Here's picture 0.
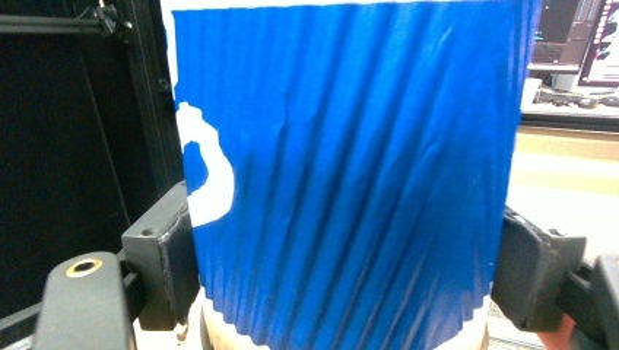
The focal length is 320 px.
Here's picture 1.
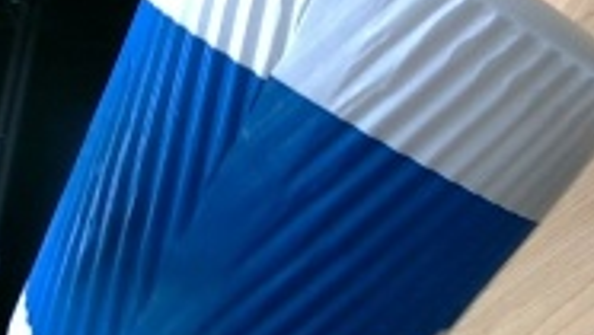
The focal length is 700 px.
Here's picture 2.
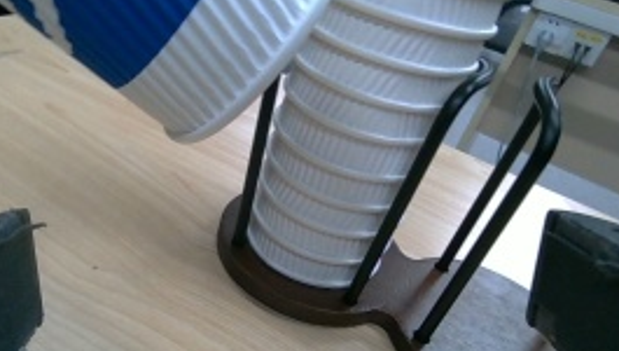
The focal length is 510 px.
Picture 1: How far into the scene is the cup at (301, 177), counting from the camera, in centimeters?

7 cm.

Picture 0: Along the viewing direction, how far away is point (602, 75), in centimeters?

137 cm.

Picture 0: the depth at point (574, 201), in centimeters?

125 cm.

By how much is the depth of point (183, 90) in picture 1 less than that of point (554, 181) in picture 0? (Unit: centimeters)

118 cm.

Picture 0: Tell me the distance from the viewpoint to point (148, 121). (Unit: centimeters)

117 cm.

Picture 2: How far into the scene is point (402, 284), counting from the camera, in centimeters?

28 cm.

